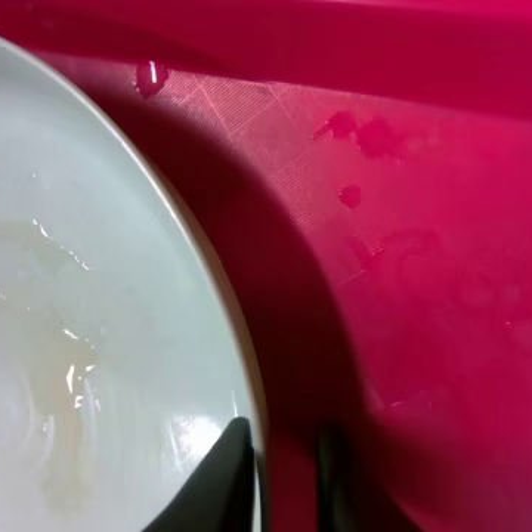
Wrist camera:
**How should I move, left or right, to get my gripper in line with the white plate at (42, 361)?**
Easy: left.

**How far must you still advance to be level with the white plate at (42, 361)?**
Still 0.026 m.

